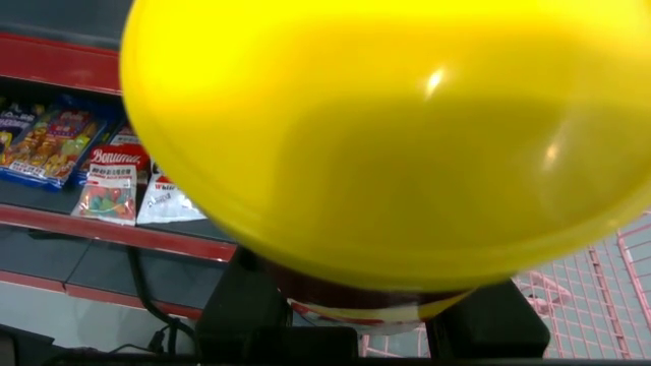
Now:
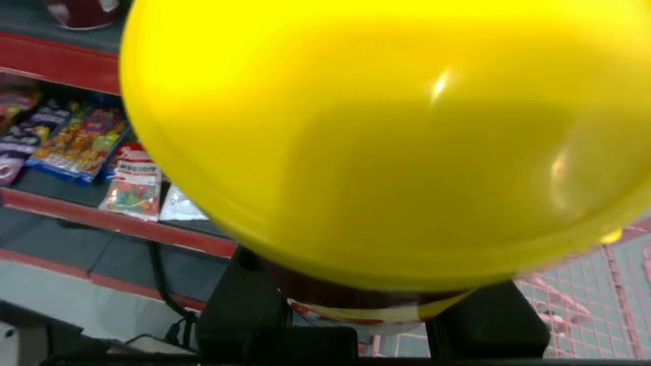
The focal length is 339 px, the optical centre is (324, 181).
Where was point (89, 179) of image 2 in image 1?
[59, 185]
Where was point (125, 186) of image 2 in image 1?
[98, 190]
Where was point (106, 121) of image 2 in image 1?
[75, 124]
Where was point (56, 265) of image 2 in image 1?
[28, 279]
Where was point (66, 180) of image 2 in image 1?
[34, 187]
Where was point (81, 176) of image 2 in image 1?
[51, 182]
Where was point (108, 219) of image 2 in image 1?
[81, 225]
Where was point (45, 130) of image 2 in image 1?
[8, 136]
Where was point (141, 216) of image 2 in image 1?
[117, 220]
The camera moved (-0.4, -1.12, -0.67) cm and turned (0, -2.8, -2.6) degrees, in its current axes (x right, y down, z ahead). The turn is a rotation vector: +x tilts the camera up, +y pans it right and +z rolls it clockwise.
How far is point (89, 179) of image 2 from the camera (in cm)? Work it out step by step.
In image 1: (59, 185)
Lens distortion: small
Corrected for the turn = (59, 185) rotated by (0, 2.8, 2.6) degrees = (85, 174)
Parallax in y = 174 - 179 = -5 px, too small to triangulate
Estimated depth ≈ 70.2 cm
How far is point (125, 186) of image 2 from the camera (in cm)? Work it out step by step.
In image 1: (98, 190)
Lens distortion: small
Corrected for the turn = (98, 190) rotated by (0, 2.8, 2.6) degrees = (121, 180)
Parallax in y = 180 - 186 = -6 px, too small to triangulate
Estimated depth ≈ 70.1 cm
